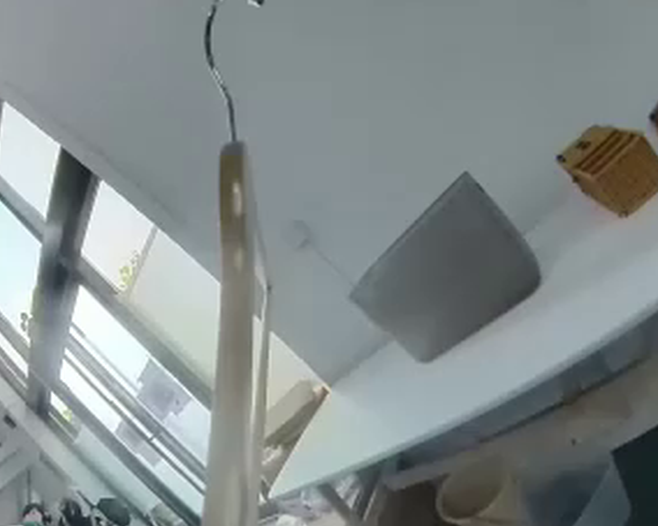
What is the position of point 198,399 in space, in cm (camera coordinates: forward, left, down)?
(212.8, 86.9, 91.0)

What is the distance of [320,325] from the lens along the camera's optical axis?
4.667ft

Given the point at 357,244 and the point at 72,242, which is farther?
the point at 72,242

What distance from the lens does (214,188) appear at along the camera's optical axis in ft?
4.56

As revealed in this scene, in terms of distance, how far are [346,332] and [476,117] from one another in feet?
2.82

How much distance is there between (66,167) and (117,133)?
78.0 cm

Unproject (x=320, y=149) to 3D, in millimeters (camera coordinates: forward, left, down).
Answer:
(1254, 19, -387)

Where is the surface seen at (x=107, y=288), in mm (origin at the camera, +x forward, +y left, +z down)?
(2164, 1537, 106)

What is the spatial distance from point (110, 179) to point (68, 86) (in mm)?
547

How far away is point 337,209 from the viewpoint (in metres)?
1.29

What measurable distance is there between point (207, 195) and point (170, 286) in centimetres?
88.0

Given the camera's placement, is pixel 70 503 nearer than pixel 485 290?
No

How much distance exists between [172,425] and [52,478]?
288.8 centimetres

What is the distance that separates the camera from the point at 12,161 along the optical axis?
7.251 feet

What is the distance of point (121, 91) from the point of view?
1.37 meters

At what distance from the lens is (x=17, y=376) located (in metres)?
3.10

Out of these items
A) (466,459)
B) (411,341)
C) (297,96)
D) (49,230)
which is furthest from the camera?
(49,230)

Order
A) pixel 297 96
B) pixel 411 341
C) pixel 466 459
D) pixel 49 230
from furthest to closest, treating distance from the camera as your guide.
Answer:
1. pixel 49 230
2. pixel 297 96
3. pixel 466 459
4. pixel 411 341

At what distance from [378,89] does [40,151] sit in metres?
2.40

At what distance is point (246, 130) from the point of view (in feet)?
4.26

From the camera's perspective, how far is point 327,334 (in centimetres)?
142.2

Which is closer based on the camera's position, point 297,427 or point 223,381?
point 223,381

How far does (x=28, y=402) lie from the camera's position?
10.148 feet
